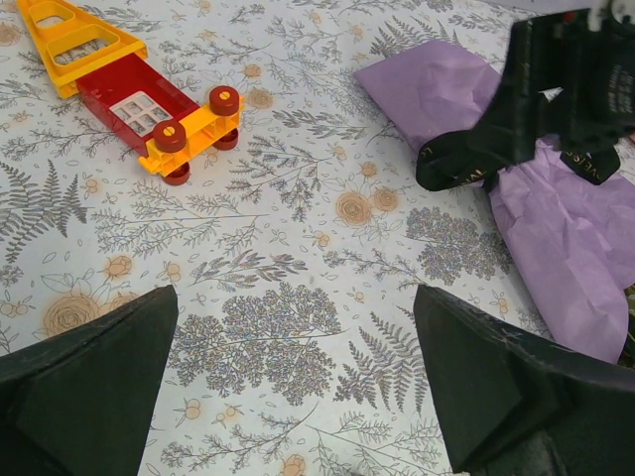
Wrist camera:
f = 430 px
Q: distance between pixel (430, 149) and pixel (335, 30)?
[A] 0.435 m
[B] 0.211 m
B
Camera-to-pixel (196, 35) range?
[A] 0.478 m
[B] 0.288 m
A
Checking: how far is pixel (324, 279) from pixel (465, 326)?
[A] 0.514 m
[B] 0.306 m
B
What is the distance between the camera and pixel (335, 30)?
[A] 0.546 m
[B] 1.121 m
A
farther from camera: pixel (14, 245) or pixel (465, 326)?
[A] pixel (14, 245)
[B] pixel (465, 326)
A
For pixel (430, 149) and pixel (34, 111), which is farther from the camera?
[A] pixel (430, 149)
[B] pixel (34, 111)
A
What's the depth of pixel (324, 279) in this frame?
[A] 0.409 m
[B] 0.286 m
A
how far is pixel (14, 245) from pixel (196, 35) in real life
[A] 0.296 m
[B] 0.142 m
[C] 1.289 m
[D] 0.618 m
A
